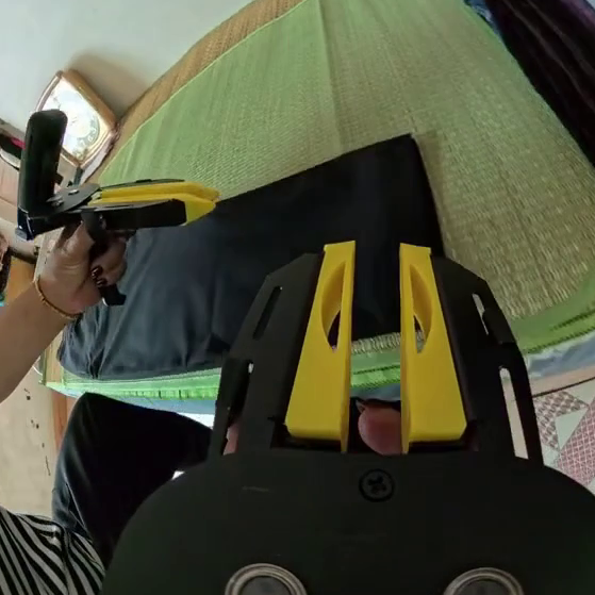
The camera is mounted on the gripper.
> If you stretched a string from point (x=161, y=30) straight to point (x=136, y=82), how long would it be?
24.2 cm
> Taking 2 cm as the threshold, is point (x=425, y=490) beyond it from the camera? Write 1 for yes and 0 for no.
1
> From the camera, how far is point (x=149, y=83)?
88.3 cm
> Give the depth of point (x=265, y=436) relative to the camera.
6.5 cm
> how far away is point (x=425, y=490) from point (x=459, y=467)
0.8 cm
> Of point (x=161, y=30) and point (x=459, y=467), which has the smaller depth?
point (x=459, y=467)
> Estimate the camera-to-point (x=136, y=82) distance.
86.5 cm
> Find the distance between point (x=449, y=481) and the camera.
4.4 cm
